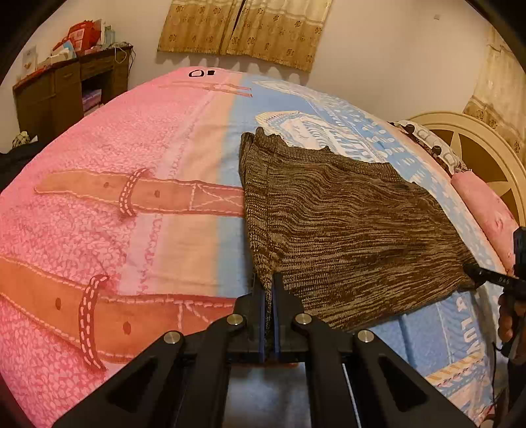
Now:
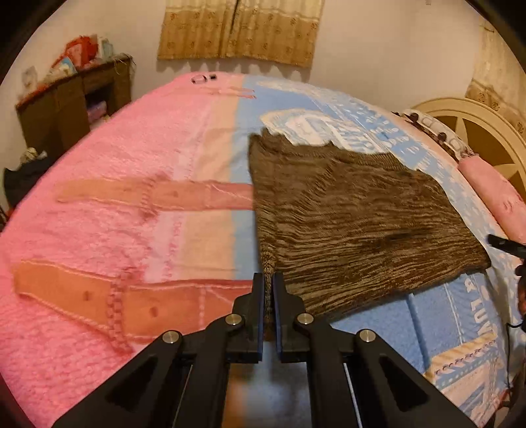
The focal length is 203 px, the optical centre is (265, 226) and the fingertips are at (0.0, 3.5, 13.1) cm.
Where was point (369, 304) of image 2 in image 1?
[361, 326]
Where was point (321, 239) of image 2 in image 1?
[312, 253]
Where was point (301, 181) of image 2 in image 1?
[296, 186]
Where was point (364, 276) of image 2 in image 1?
[358, 294]
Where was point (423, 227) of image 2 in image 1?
[419, 242]
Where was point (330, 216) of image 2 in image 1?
[324, 227]
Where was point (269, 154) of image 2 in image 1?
[264, 155]
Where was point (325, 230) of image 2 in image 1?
[317, 242]
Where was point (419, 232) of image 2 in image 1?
[415, 248]
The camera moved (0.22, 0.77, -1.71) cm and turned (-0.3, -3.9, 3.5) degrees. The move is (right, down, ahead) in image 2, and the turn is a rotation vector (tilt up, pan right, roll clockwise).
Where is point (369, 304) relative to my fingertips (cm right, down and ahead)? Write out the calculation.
Same point in image 1: (361, 326)
Lens distortion: too large to triangulate
Depth ≈ 13.8 cm
Right of the camera ≈ 8.3 cm
Down from the camera ≈ 6.2 cm
Offset = (right, down, depth) − fingertips = (8.3, 6.2, 13.8) − (0.0, 3.5, 13.1) = (8.3, 2.7, 0.7) cm
If I closed now, would that point be between the fingertips? no
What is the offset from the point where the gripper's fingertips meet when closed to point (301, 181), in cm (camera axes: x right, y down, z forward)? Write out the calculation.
Same point in image 1: (296, 186)
Lens distortion: small
With the camera's turn undone = (296, 186) rotated by (0.3, 3.9, -3.5) degrees = (308, 182)
Disparity in x = 308 − 301 = 7 px, too small to triangulate
Depth ≈ 21.1 cm
Right of the camera ≈ 3.9 cm
Down from the camera ≈ -4.8 cm
Offset = (right, down, depth) − fingertips = (3.9, -4.8, 21.1) − (0.0, 3.5, 13.1) = (3.9, -8.3, 8.0) cm
If I closed now, would that point be between the fingertips? no
